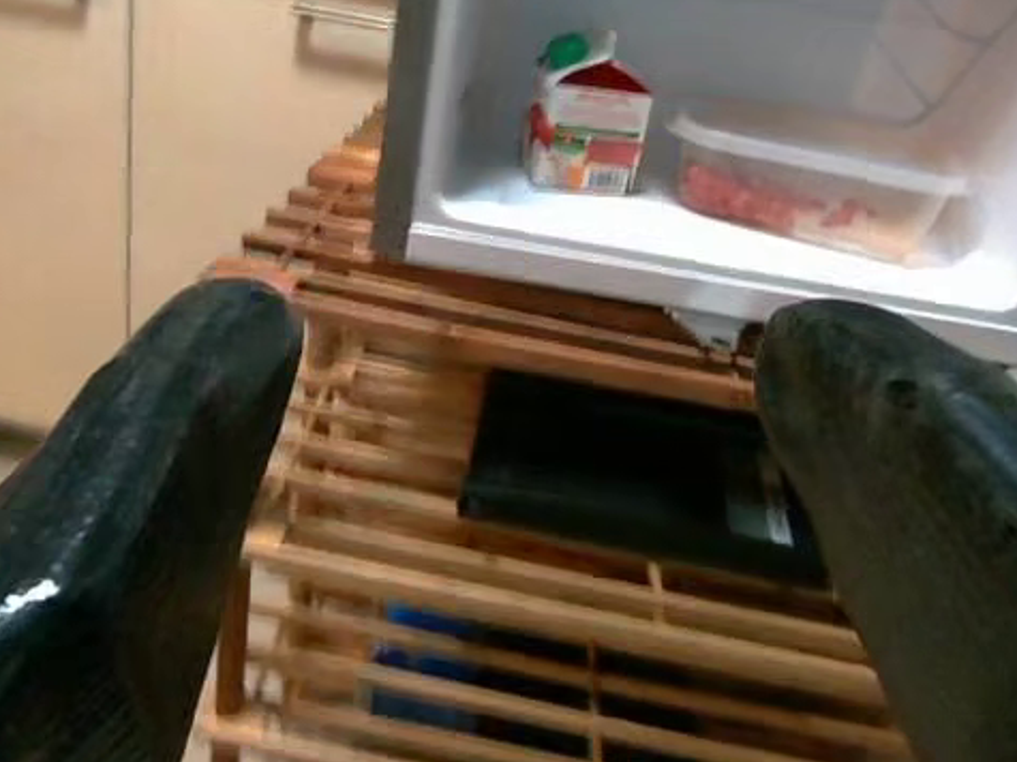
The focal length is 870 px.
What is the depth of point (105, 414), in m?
0.068
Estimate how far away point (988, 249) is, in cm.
54.7
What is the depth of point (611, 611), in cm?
57.5
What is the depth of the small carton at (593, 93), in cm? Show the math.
Actual span ≈ 10.5 cm
Edges: (576, 191), (605, 33)
Apparent span = √((605 - 576)² + (191 - 33)²) = 161 px
Distance from the camera = focal length × actual span / apparent span = 870 × 10.5 / 161 = 56.7 cm
